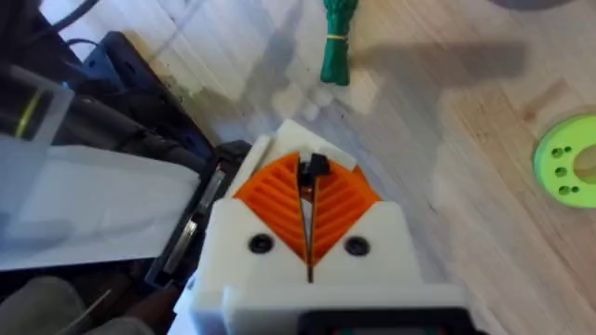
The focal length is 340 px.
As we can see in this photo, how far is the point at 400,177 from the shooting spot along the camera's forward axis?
0.37 metres

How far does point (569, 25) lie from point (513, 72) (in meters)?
0.06

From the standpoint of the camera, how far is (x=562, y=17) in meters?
0.31

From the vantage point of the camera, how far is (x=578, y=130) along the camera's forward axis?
0.31 metres

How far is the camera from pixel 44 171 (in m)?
0.13

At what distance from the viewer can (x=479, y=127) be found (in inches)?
13.50

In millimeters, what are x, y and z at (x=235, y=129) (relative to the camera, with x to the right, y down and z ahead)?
(-78, -39, 398)

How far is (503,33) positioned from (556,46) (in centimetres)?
4.8

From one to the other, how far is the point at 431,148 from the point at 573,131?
0.12 m

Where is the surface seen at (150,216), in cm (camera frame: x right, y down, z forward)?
(-8.0, 2.8, 17.9)

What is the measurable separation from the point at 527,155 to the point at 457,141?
67 millimetres

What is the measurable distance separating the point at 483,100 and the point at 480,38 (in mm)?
60

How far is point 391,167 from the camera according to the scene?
1.216 feet

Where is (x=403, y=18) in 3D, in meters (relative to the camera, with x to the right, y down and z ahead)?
(0.100, -0.143, 0.335)

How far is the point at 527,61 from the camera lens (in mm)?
321

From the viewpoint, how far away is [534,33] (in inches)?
12.41

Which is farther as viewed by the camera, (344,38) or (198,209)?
(344,38)

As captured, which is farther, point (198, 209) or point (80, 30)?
point (80, 30)

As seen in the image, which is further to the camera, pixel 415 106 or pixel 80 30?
pixel 80 30

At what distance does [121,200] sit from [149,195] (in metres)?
0.01

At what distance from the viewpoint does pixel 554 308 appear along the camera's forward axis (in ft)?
1.21

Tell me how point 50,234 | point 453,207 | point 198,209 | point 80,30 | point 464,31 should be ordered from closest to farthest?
point 50,234 < point 198,209 < point 464,31 < point 453,207 < point 80,30

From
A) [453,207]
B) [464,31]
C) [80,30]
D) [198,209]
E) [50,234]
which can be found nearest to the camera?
[50,234]
